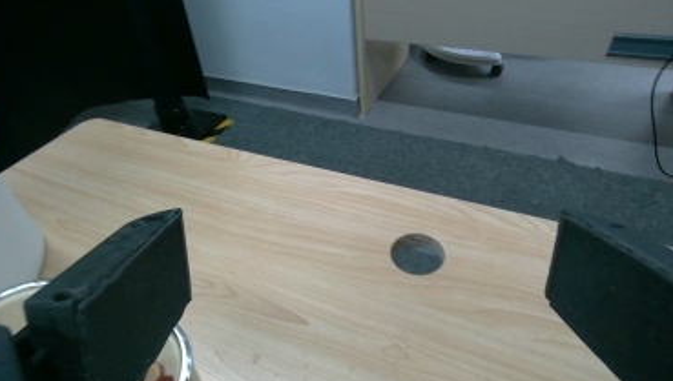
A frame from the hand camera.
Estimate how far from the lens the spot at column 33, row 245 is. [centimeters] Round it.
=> around 38 cm
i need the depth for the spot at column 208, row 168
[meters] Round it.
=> around 0.49 m
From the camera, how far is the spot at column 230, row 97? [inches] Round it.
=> around 75 in
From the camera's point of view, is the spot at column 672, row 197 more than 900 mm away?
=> yes
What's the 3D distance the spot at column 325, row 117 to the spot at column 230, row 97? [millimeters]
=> around 519 mm
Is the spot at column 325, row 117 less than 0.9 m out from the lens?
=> no
